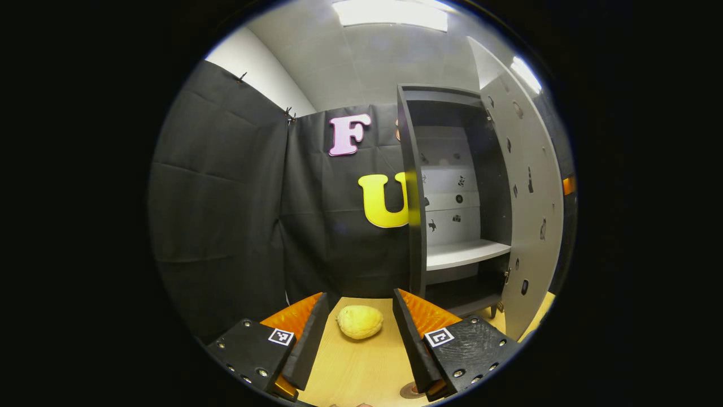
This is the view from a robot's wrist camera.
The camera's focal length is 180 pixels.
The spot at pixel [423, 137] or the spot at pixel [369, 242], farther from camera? the spot at pixel [369, 242]
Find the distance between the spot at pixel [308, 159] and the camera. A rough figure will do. ~42 inches
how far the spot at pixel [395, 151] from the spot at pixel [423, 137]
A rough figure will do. ~11 inches
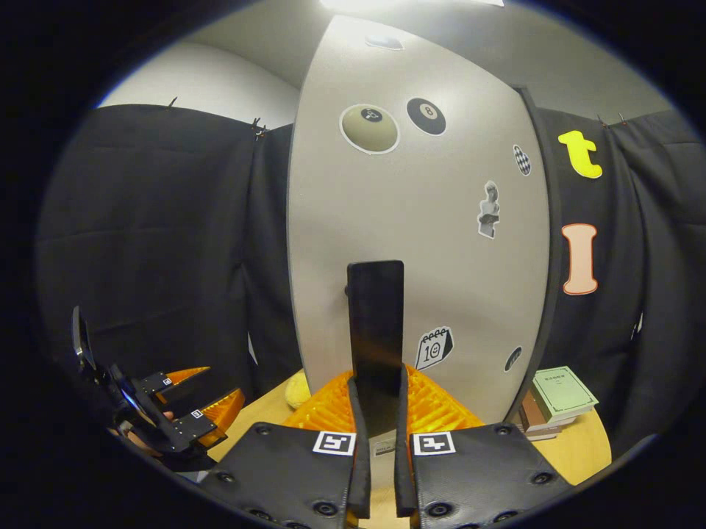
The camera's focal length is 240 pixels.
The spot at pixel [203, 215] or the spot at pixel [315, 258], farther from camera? the spot at pixel [203, 215]
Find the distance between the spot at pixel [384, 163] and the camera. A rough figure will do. ~5 inches
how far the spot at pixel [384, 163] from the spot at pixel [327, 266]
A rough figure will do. ~3 inches
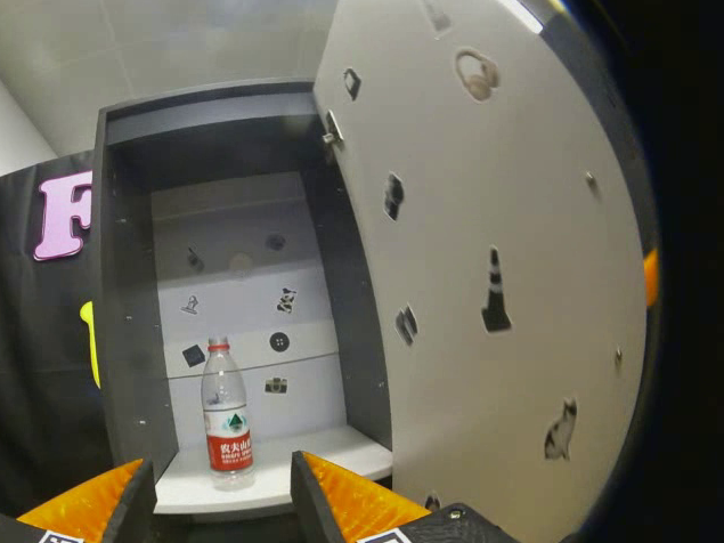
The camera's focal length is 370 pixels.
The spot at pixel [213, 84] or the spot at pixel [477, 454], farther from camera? the spot at pixel [213, 84]
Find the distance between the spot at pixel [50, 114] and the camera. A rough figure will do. ~69 inches
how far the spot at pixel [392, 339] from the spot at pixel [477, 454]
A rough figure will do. ~8 inches
